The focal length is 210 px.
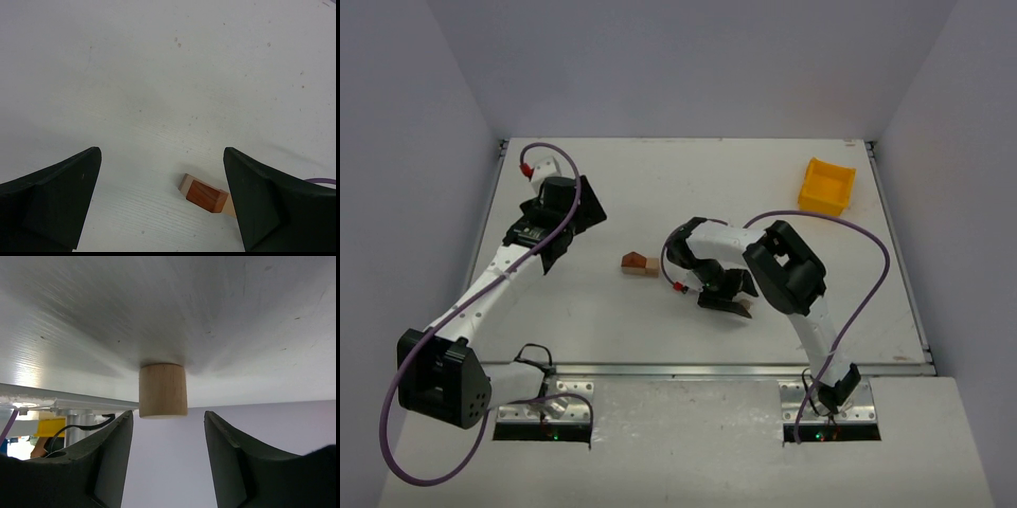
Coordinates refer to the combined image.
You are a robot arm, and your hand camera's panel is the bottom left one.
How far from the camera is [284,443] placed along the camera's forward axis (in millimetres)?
471

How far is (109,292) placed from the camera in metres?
0.050

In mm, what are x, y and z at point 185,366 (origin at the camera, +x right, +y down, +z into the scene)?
(8, -11, 124)

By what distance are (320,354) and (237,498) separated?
0.274 feet

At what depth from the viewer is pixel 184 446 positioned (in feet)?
1.760

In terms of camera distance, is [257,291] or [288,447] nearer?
[257,291]

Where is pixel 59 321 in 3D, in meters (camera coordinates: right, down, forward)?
(-0.036, -0.020, 0.065)

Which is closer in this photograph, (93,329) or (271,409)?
(93,329)

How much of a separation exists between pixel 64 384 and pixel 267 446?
163 millimetres

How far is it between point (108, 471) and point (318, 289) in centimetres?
9.4

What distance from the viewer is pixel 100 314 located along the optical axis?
0.199 ft

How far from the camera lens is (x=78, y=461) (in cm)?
6.0

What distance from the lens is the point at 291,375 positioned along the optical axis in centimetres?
15.5

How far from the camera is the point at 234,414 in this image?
51.4 cm

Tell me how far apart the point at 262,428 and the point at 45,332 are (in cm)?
50.8

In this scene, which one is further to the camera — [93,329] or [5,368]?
[5,368]

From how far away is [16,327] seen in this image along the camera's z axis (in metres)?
0.068
